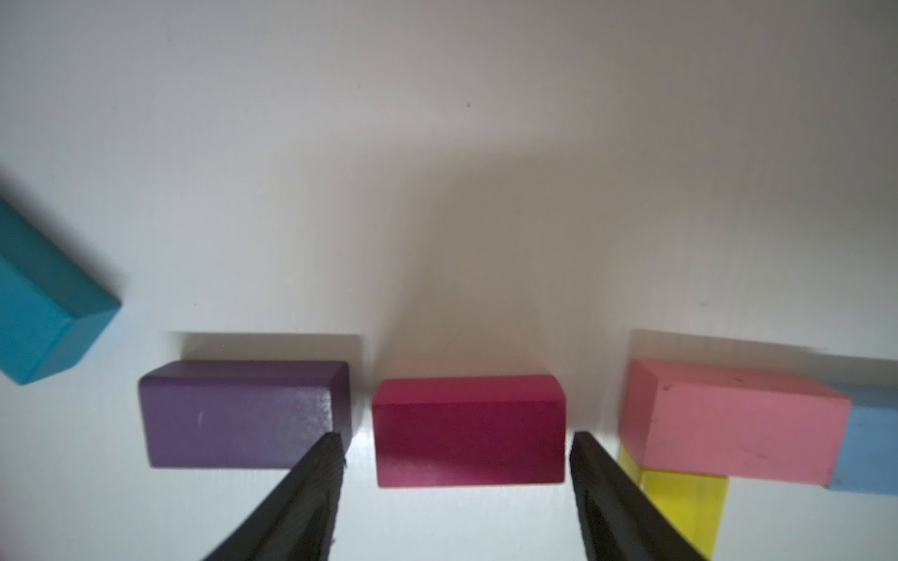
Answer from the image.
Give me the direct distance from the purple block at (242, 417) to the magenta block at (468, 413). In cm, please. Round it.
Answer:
~7 cm
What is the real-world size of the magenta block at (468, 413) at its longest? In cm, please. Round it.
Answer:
~6 cm
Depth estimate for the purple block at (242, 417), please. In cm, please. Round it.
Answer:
~10 cm
